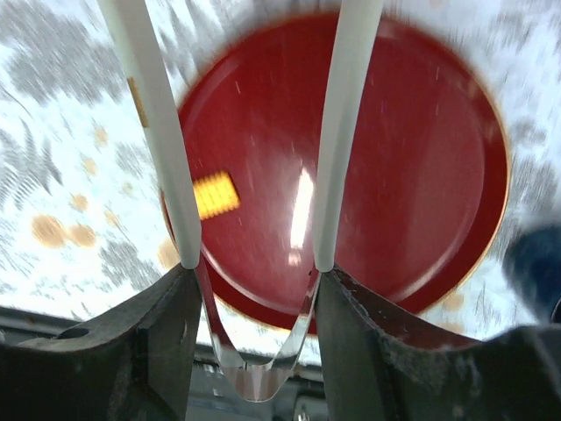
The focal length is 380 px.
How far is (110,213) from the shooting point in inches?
15.25

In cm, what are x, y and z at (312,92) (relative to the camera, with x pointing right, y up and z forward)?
(2.7, 10.1, 32.8)

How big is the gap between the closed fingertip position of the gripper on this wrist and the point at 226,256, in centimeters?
24.8

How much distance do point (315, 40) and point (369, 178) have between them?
0.128 metres

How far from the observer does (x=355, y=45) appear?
106 millimetres

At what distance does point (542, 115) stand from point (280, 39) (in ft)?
0.744

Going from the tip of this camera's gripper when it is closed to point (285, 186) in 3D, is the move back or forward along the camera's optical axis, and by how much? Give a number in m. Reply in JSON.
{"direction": "forward", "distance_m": 0.212}

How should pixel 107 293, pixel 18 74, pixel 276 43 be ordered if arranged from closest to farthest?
1. pixel 276 43
2. pixel 18 74
3. pixel 107 293

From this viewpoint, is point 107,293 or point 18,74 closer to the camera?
point 18,74

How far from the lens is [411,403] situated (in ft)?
0.189

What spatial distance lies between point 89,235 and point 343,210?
10.61 inches

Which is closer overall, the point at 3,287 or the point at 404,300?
the point at 404,300

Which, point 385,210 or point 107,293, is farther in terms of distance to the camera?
point 107,293

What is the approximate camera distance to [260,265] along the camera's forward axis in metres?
0.393

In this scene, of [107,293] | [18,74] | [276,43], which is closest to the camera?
[276,43]

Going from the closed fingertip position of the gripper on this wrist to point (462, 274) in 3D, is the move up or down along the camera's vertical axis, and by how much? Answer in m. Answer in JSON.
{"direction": "down", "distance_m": 0.038}

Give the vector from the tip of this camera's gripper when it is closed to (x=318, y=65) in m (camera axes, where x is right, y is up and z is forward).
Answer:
(0.041, 0.141, 0.171)

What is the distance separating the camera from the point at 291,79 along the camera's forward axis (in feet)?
1.066

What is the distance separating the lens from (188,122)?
0.340 m

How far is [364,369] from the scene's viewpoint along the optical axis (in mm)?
74

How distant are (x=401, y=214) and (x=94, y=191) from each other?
0.307 metres

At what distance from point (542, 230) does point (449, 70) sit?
0.174 metres

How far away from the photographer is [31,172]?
14.86 inches

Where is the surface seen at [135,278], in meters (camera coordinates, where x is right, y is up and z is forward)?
(-0.163, -0.076, 0.414)

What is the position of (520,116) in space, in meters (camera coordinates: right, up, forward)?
(0.201, 0.079, 0.329)

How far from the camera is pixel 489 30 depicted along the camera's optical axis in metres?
0.308
